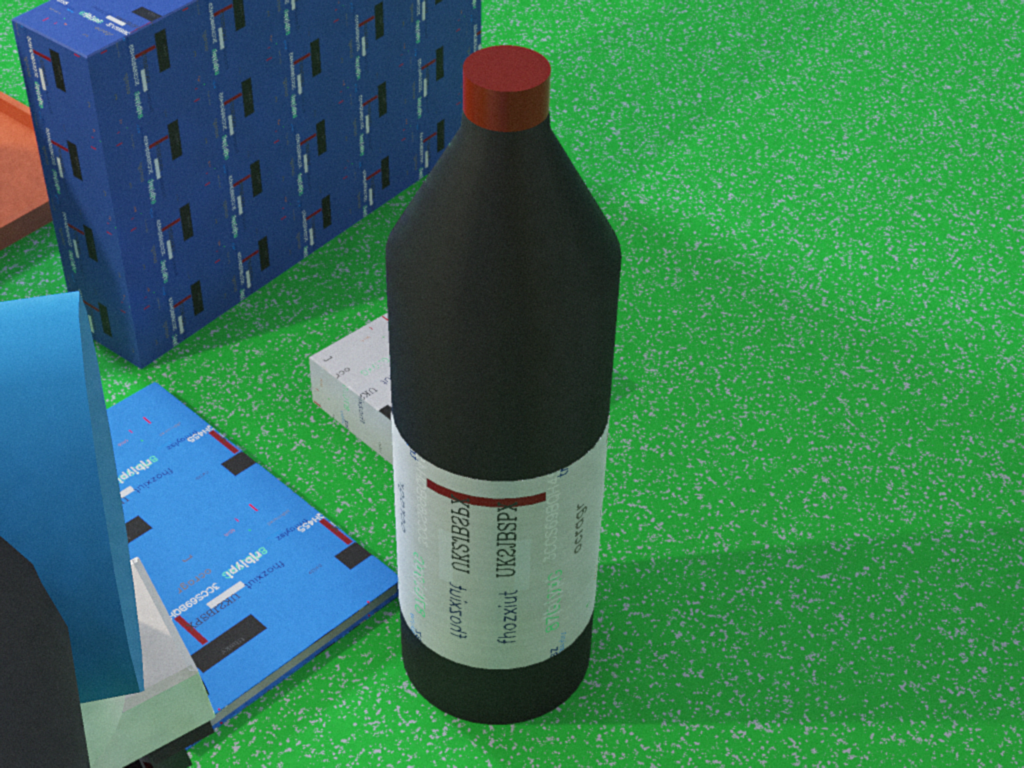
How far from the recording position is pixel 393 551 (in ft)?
2.69

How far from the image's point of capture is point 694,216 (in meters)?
1.03

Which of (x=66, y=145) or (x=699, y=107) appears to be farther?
(x=699, y=107)

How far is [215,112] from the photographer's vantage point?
2.853ft

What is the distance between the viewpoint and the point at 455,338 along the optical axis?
594 mm

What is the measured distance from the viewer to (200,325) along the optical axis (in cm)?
93.7

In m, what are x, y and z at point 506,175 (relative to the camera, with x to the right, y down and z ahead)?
(-0.002, -0.072, 0.573)

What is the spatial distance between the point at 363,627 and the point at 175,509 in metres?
0.12

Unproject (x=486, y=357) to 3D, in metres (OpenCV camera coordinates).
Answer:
(-0.009, -0.009, 0.597)

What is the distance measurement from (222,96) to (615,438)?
27.3cm

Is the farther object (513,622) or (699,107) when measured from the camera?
(699,107)

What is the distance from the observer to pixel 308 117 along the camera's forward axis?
93.3 cm

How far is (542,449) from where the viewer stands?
0.63 meters

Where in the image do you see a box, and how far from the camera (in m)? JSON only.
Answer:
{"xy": [227, 140], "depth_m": 0.887}

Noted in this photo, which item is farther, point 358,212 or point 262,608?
point 358,212

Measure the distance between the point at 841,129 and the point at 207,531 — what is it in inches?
20.73

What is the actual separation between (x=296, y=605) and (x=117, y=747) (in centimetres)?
27.7

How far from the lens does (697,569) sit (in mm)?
813
